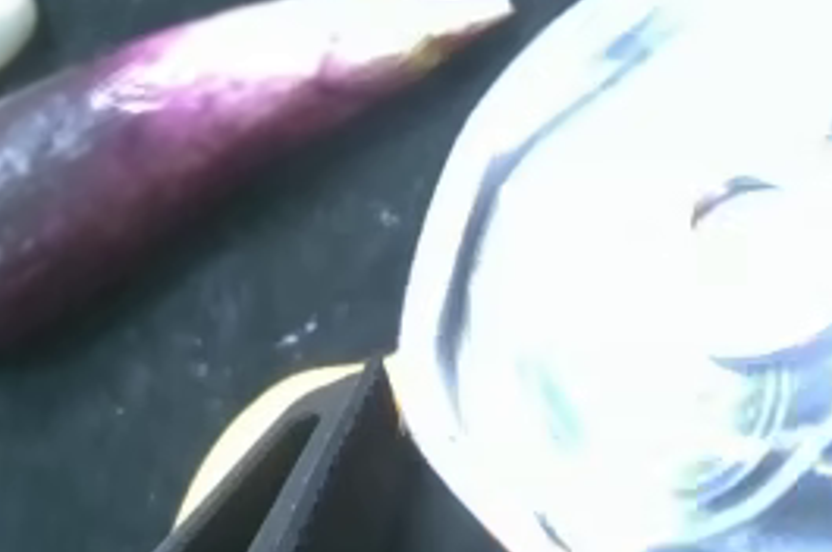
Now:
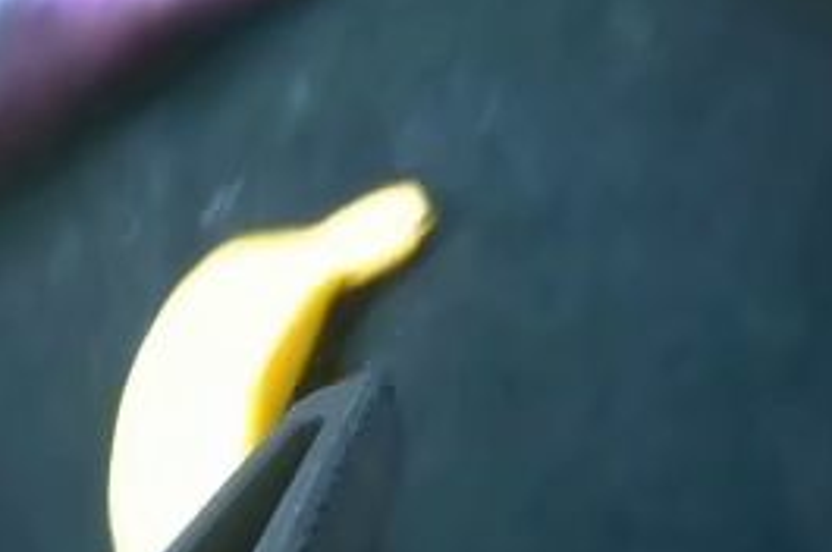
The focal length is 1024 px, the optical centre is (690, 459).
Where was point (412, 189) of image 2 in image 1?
hidden
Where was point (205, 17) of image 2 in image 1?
[298, 140]
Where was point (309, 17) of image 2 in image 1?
[404, 142]
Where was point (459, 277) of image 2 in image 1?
hidden
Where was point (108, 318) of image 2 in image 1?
[169, 452]
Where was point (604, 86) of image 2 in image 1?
hidden
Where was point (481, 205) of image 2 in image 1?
hidden
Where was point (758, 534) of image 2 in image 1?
out of view
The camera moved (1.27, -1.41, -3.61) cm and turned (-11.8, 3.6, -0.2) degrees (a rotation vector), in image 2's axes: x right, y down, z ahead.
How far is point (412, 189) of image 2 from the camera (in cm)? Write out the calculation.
Same point in image 1: hidden, so can't triangulate
Estimated depth ≈ 25.9 cm
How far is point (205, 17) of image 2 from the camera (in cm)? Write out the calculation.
Same point in image 1: (298, 140)
Lens distortion: small
With the camera's turn undone = (298, 140) rotated by (11.8, -3.6, 0.2) degrees = (182, -126)
Shift in y = -126 - 17 = -143 px
Pixels from centre = -126 - 459 = -585 px
Depth = (focal length × move down - pixels from centre × move ahead) / shift = (1024 × (-1.41) - (-585) × (-3.61)) / (-143) = (-1443.84 - 2111.85) / (-143) = -3555.69 / (-143) = 24.9 cm
